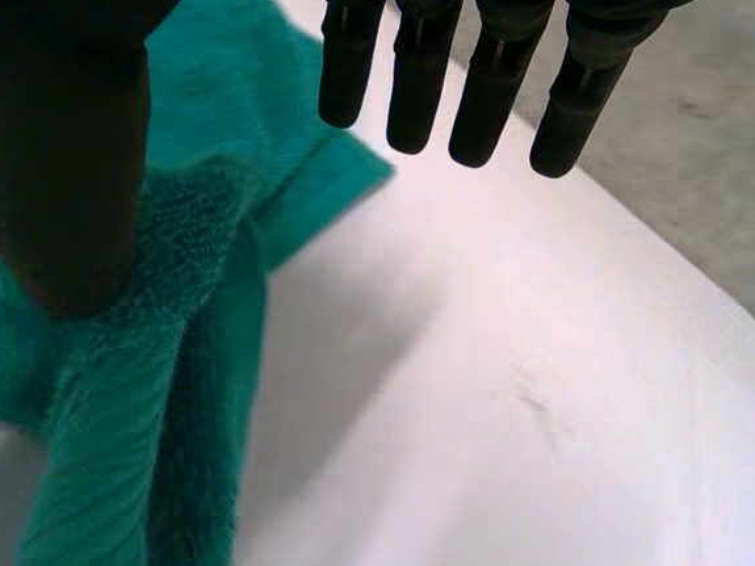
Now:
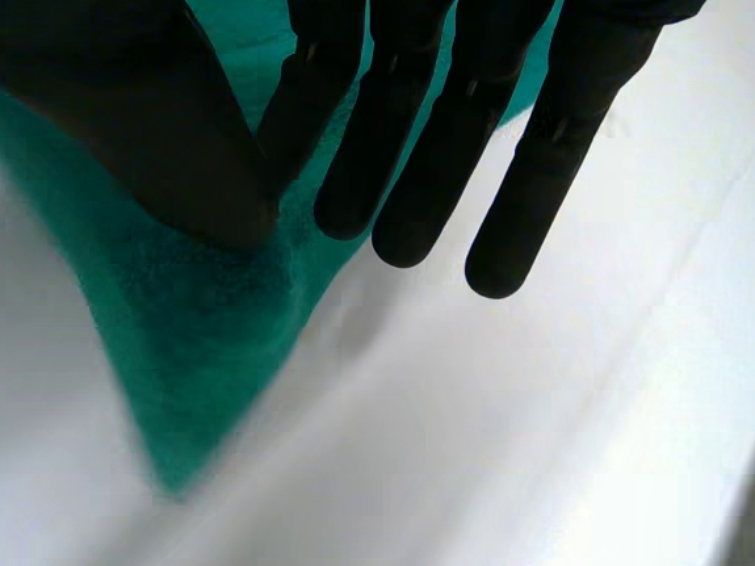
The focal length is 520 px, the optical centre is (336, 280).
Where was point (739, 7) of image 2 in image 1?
[605, 224]
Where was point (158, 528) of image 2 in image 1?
out of view
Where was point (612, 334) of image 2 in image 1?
out of view
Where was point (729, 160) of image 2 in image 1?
[674, 394]
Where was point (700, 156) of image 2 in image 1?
[648, 407]
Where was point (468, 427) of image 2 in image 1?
out of view
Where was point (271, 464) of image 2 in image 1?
out of view
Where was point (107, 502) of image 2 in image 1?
out of view
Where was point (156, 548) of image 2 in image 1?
out of view
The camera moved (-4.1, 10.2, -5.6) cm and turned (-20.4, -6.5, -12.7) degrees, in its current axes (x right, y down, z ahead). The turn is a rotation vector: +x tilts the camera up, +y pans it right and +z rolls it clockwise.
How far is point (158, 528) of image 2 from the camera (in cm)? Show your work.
Match in image 1: out of view, so can't triangulate
Depth by eye ≈ 15.7 cm
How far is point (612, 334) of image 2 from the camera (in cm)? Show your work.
Match in image 1: out of view, so can't triangulate
Depth by eye ≈ 28.2 cm
